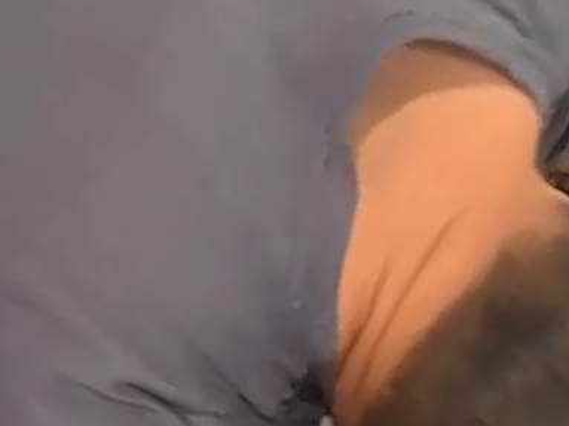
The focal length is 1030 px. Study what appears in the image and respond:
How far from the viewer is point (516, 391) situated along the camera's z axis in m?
0.32

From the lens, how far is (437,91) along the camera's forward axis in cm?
37.0

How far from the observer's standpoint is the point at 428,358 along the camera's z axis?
337 mm

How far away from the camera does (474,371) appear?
32.8 cm

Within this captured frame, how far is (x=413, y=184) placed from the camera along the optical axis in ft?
1.18

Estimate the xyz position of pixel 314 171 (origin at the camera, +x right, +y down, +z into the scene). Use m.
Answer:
(0.009, -0.013, 0.339)

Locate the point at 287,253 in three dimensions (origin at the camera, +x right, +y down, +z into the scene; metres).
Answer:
(0.000, 0.013, 0.339)

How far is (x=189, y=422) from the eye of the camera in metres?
0.35

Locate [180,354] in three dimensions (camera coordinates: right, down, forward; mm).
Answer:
(-34, 47, 335)

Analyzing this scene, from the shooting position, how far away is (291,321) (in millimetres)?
347

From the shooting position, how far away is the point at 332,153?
13.33 inches

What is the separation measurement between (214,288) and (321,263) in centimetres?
3.7

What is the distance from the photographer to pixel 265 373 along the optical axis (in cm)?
35.3
